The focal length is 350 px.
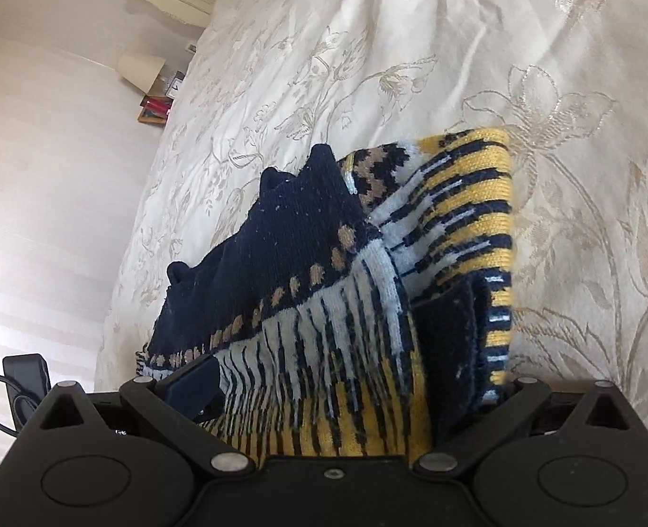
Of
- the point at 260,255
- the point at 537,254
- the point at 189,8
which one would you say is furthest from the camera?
the point at 189,8

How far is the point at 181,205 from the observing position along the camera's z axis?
0.472 meters

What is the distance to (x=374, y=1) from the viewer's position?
0.764 feet

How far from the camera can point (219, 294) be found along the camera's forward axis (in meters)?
0.246

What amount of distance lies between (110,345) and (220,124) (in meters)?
0.461

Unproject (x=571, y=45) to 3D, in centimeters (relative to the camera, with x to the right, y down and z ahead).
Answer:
(10.1, -9.3, 9.9)

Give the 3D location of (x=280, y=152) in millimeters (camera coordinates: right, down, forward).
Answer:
(-35, -90, 273)

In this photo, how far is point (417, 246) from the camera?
12.8 centimetres

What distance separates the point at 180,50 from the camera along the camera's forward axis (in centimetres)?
150.1

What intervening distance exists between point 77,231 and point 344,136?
156.1cm

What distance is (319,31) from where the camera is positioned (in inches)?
12.43

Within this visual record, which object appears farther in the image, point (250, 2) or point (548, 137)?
point (250, 2)

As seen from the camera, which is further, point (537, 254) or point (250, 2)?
point (250, 2)

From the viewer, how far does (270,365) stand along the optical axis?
18.0 cm

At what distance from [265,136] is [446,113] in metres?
0.202

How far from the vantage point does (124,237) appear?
1452 millimetres

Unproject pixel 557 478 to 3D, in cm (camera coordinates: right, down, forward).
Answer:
(4.0, 3.6, 4.2)

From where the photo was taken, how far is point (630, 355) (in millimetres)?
67

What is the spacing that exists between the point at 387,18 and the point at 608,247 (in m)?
0.219

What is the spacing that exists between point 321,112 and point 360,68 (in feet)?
0.146

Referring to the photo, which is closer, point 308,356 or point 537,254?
point 537,254

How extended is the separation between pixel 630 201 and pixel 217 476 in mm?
128

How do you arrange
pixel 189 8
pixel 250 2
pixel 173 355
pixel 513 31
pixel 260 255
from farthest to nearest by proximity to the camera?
pixel 189 8
pixel 250 2
pixel 173 355
pixel 260 255
pixel 513 31
